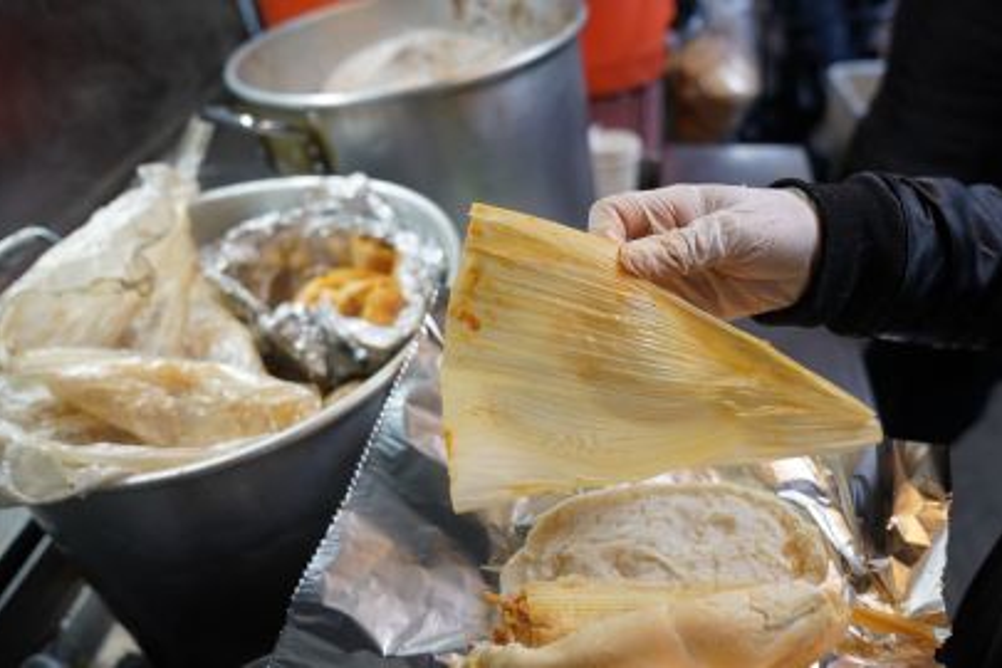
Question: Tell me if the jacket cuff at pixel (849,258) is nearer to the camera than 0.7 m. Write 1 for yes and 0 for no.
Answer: 1

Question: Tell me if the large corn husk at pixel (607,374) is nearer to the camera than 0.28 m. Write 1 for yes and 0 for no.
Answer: 0

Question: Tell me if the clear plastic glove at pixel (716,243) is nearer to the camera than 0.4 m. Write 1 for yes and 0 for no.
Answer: 0

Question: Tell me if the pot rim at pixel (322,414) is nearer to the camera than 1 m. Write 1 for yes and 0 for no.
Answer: 1

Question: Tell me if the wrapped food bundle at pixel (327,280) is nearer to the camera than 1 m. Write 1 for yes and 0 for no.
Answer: 1

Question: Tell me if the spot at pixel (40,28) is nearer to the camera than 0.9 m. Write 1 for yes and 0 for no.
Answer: 1

